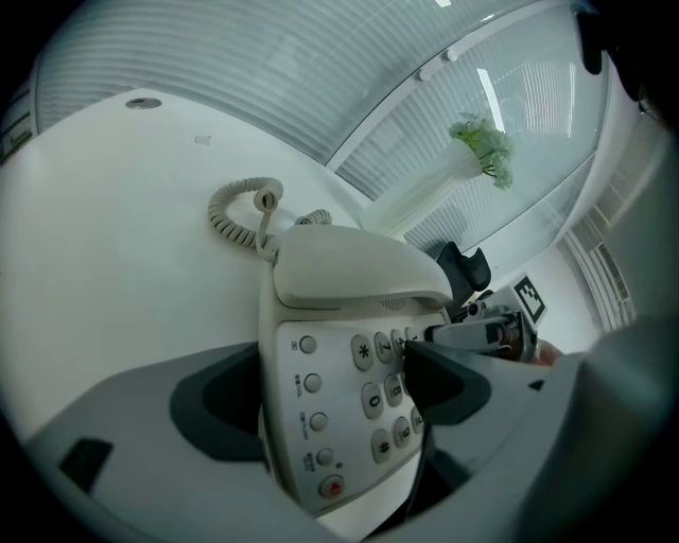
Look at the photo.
In this image, the depth of the surface at [385, 141] is roughly 36.3 centimetres.
In this image, the depth of the surface at [359, 333] is roughly 9.0 centimetres.
In this image, the depth of the surface at [404, 127] is roughly 33.0 centimetres.
In this image, the depth of the surface at [224, 322] is roughly 9.3 centimetres.
